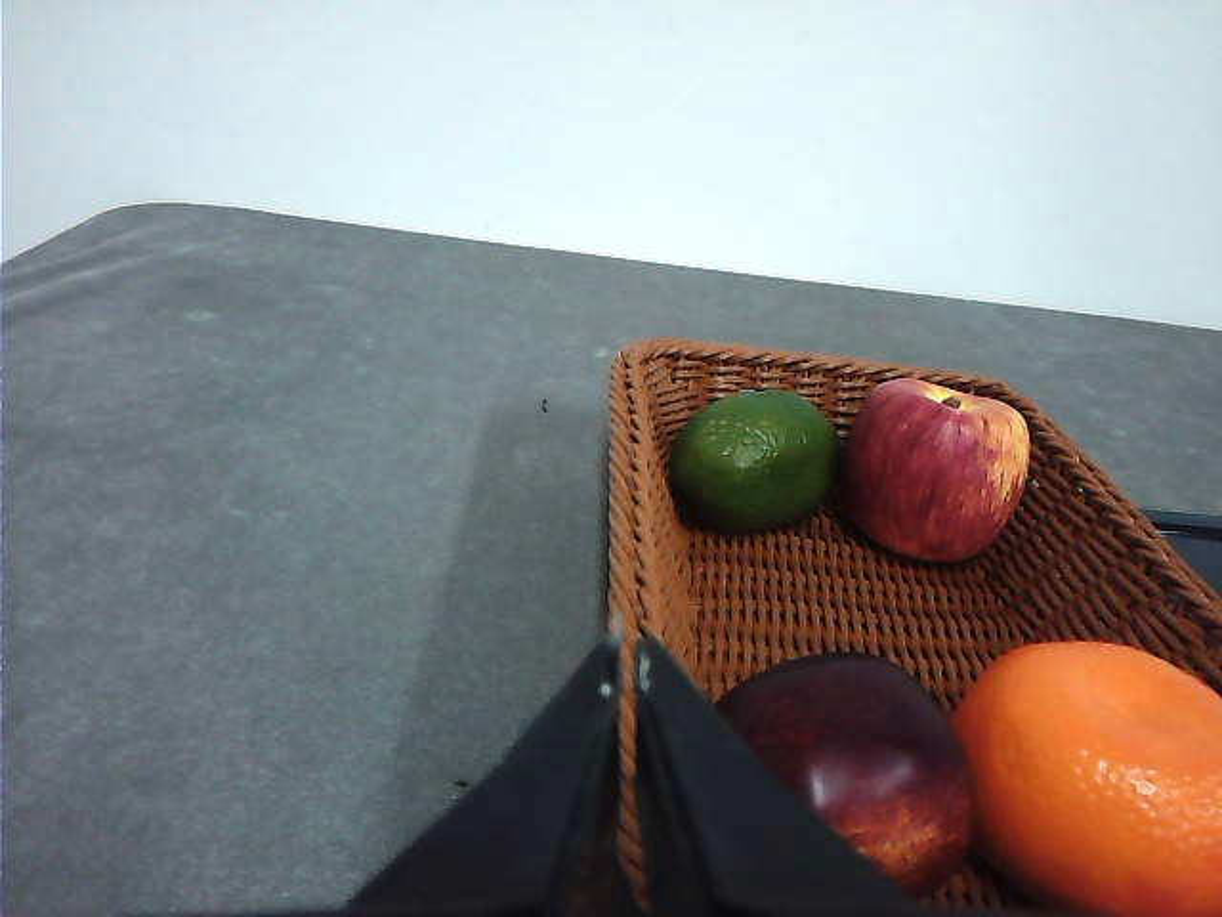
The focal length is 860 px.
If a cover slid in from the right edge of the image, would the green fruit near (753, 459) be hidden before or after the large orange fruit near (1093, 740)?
after
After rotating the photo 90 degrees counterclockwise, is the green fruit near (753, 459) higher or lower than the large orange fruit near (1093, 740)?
lower
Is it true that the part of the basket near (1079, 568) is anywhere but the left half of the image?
yes
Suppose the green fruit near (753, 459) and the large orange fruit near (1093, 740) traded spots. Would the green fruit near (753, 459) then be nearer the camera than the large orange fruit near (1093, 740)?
yes
